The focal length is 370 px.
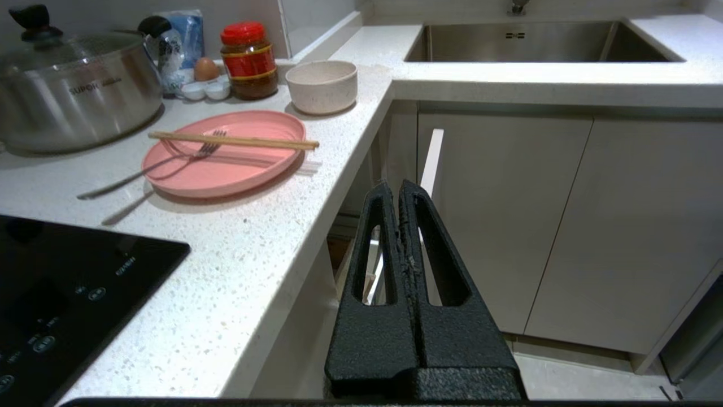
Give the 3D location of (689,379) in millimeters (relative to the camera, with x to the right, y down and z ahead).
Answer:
(876, 448, 963)

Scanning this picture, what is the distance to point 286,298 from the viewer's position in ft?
1.069

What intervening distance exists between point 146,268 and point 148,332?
71mm

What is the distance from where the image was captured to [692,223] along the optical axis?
73.4 cm

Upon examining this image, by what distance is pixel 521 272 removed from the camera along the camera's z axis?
3.092 feet

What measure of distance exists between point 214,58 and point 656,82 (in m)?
0.794

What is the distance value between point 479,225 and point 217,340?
2.387ft

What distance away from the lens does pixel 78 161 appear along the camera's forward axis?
0.525m

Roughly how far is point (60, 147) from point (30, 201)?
0.394 feet

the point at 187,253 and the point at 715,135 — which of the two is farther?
the point at 715,135

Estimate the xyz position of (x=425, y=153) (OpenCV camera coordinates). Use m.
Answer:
(0.144, -0.122, 0.800)

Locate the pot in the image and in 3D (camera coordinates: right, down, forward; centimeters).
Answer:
[73, 90], at (-39.1, -16.3, 50.0)

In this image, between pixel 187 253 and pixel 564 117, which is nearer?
pixel 187 253

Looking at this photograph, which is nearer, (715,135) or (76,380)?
(76,380)

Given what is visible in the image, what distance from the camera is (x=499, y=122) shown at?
713mm

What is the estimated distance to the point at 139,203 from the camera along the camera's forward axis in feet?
1.388

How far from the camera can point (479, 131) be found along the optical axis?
0.735m

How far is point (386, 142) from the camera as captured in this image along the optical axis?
2.617 feet
